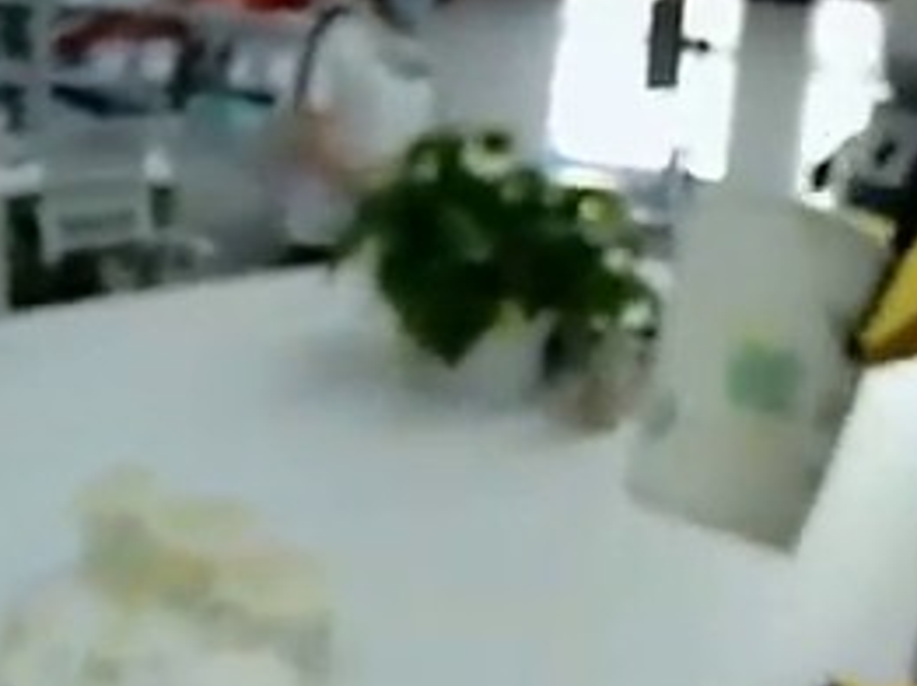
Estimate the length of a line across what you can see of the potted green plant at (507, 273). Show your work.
Physical size ≈ 25.8 cm
Opposite edges: (453, 371), (559, 182)
Size in pixels = √((559 − 453)² + (371 − 182)²) = 217 px
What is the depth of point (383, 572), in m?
0.558
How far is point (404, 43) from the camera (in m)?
1.631
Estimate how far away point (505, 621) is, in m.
0.510
